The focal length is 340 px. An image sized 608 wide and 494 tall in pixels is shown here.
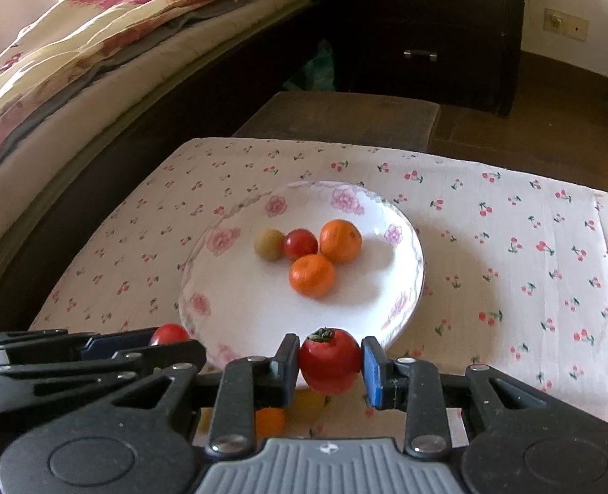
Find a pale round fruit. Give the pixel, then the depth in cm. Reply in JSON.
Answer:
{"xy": [269, 244], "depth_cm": 27.9}

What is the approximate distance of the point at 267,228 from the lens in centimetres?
28.4

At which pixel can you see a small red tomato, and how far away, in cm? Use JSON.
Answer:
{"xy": [300, 244], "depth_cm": 26.6}

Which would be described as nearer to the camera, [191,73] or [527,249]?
[527,249]

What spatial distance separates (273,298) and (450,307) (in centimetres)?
13.7

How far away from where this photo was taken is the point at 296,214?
1.006 ft

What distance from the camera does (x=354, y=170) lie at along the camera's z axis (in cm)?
34.9

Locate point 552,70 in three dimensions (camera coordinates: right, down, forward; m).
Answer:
(0.887, -0.669, 0.862)

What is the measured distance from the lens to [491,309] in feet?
0.730

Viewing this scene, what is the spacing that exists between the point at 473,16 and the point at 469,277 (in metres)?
0.788

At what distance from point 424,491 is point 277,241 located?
24.6cm

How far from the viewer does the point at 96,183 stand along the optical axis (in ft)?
1.283

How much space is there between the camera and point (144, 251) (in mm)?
337

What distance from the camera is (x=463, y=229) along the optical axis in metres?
0.276

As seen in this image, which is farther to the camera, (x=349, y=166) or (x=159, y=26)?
(x=159, y=26)

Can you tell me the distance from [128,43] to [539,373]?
0.628 meters

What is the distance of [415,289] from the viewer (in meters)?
0.214

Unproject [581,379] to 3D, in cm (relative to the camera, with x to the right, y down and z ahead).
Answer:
(19.4, 9.2, 16.5)
